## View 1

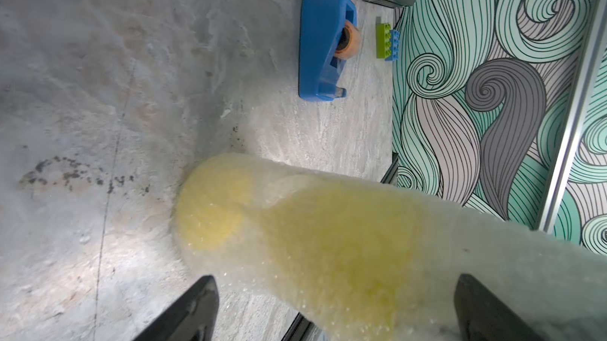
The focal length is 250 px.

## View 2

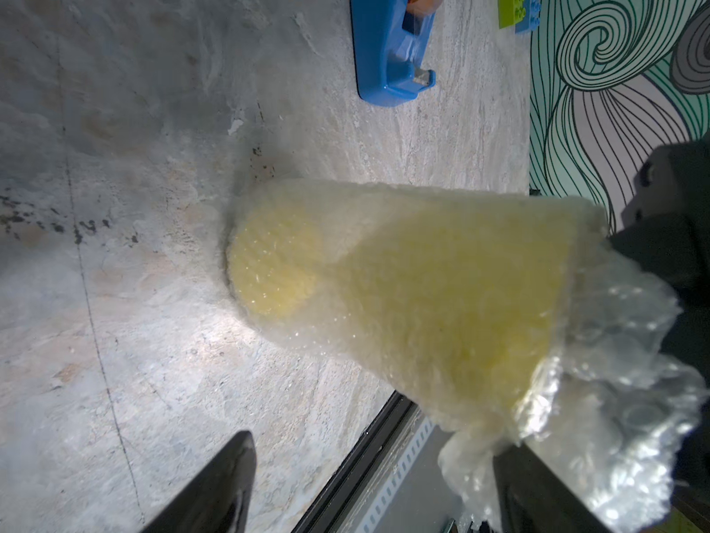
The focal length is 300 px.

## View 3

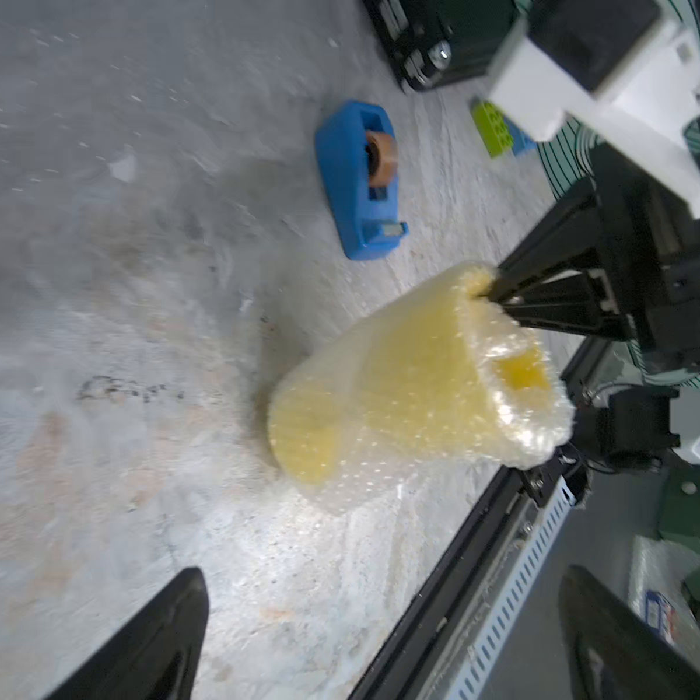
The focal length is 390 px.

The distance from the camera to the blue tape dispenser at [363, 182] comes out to 0.34 metres.
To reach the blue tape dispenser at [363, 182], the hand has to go left.
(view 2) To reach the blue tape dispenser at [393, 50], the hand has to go right.
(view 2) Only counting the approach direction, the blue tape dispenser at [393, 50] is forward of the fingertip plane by 0.21 metres.
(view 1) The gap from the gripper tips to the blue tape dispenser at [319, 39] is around 0.26 metres.
